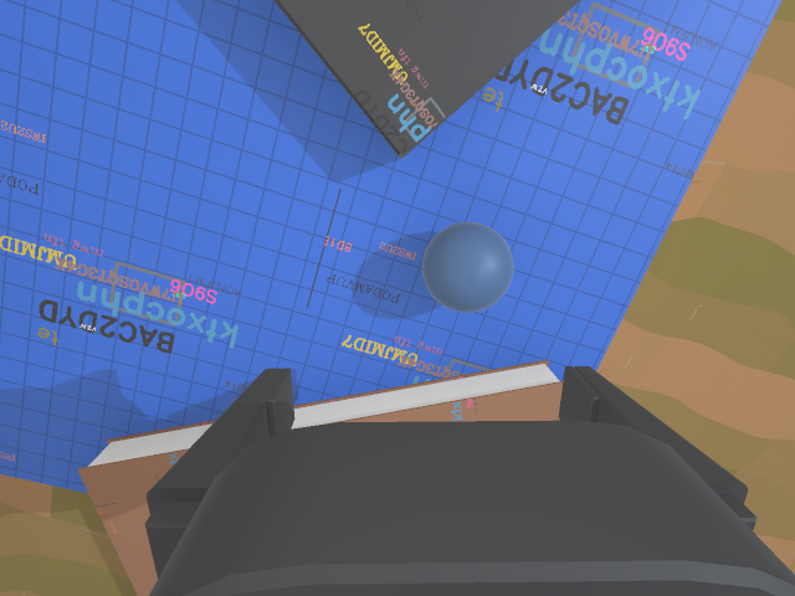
Looking at the image, how far left or right of the fingertips is the ball? Spell it out.
=> Right by two centimetres
What's the forward offset of the ball from the fingertips along the tool axis? Spell it out.
=> Five centimetres
in the cam frame, jaws up or down toward the ball
=> Up
Is my end effector aligned on the spot at pixel (521, 263) inside 4 centimetres? Yes or no?
=> No
Would moving the gripper 5.2 centimetres in its pointing direction leave it still before the spot at pixel (521, 263)? Yes or no?
=> Yes
